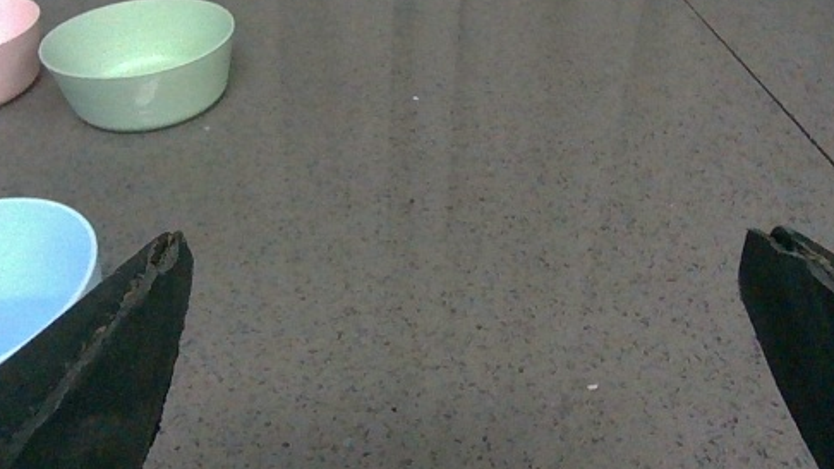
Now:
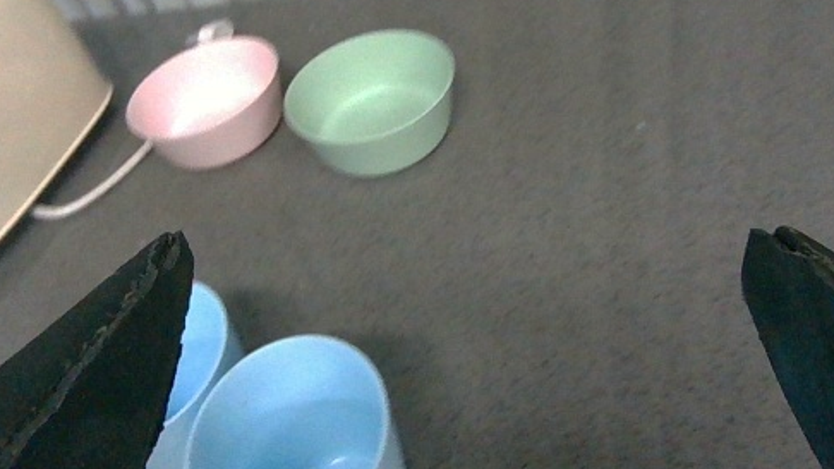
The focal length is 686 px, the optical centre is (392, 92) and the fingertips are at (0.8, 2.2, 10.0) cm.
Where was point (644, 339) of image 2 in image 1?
[401, 264]
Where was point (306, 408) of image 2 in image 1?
out of view
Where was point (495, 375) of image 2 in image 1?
[241, 302]
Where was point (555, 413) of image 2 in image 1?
[303, 332]
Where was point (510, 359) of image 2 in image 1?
[260, 287]
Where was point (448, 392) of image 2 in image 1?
[186, 317]
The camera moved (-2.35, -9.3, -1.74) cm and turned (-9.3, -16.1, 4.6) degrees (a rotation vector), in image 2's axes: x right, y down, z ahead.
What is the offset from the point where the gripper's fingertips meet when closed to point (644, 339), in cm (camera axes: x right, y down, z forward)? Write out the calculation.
Same point in image 1: (401, 264)
Lens distortion: small
Corrected for the turn = (401, 264) rotated by (9.3, 16.1, -4.6) degrees = (607, 145)
Disparity in y = 145 - 339 = -194 px
Pixels from centre = 145 - 92 = 53 px
Depth = (focal length * move down - pixels from centre * move ahead) / disparity = (686 * (-9.3) - 53 * (-1.74)) / (-194) = (-6379.8 - (-92.22)) / (-194) = -6287.58 / (-194) = 32.4 cm
Right of the camera ~ 12.0 cm
Down from the camera ~ 11.8 cm
From the fingertips = (right, down, depth) - fingertips = (12.0, 11.8, 32.4) - (0.8, 2.2, 10.0) = (11.2, 9.6, 22.4) cm
Would the fingertips close on that exact spot? no
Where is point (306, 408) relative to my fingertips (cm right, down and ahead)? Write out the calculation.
Same point in image 1: out of view, so can't triangulate
Depth by eye ~ 29.2 cm
Right of the camera = (x - centre x) * depth / focal length = (306 - 392) * 29.2 / 686 = -3.7 cm
Down from the camera = (y - centre y) * depth / focal length = (408 - 92) * 29.2 / 686 = 13.5 cm
From the fingertips = (right, down, depth) - fingertips = (-3.7, 13.5, 29.2) - (0.8, 2.2, 10.0) = (-4.5, 11.3, 19.2) cm
Would the fingertips close on that exact spot? no
